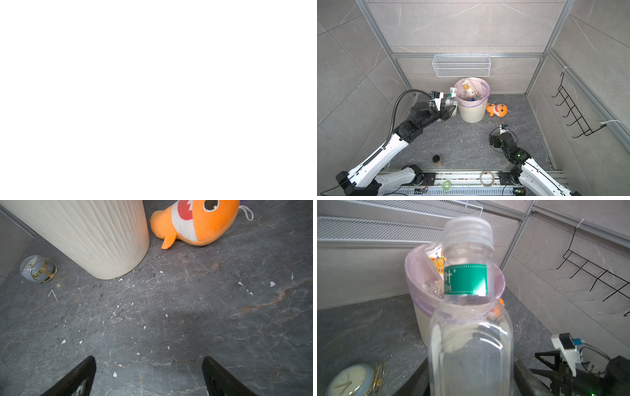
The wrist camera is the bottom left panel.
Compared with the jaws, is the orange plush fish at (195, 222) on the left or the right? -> Right.
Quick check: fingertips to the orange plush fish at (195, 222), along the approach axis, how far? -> About 18.0 centimetres.
